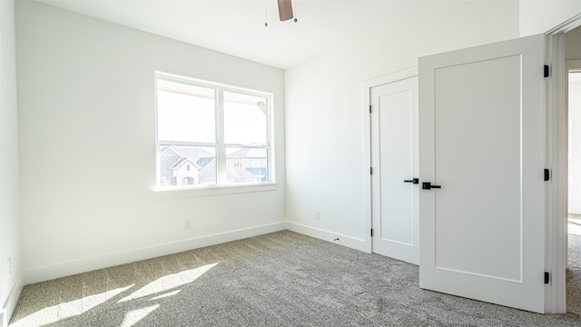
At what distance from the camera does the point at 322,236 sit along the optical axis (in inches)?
166

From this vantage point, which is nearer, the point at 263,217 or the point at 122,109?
the point at 122,109

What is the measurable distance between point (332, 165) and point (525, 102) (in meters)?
2.34

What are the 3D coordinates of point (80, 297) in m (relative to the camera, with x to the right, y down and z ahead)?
(-1.86, 1.19, 2.46)

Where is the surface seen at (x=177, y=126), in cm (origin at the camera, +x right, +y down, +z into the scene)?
(-153, -50, 376)

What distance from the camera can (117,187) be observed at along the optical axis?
324 cm

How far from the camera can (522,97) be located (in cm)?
215

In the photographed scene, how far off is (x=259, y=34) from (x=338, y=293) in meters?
3.11

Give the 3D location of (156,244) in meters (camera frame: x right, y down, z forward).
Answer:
(-1.70, 1.03, 3.52)

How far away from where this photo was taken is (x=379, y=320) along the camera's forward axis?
2.05 m

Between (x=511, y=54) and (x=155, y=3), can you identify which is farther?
(x=155, y=3)

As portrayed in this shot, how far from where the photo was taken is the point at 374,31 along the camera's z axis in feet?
11.3

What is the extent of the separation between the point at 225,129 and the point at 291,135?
45.6 inches

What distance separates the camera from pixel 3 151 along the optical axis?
2.14 meters

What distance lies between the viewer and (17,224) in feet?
8.52

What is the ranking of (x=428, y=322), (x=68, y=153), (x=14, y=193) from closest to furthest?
1. (x=428, y=322)
2. (x=14, y=193)
3. (x=68, y=153)

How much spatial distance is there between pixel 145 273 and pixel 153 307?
820 millimetres

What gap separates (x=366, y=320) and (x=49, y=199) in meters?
3.23

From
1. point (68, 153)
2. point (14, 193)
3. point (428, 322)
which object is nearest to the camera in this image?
point (428, 322)

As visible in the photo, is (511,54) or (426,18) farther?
(426,18)

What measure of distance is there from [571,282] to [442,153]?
1.82 metres

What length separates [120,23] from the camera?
3.22m

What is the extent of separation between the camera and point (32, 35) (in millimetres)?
2750
